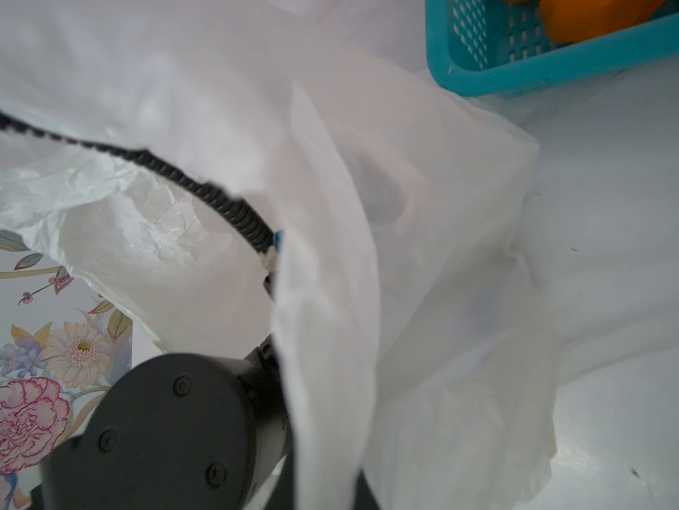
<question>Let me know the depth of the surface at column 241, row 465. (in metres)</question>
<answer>0.083</answer>
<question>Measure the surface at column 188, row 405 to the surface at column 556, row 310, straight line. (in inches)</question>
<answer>10.6</answer>
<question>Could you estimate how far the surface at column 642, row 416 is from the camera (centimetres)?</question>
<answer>22.4</answer>
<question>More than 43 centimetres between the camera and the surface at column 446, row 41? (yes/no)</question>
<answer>No.</answer>
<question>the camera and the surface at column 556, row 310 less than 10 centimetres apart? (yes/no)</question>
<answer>No.</answer>
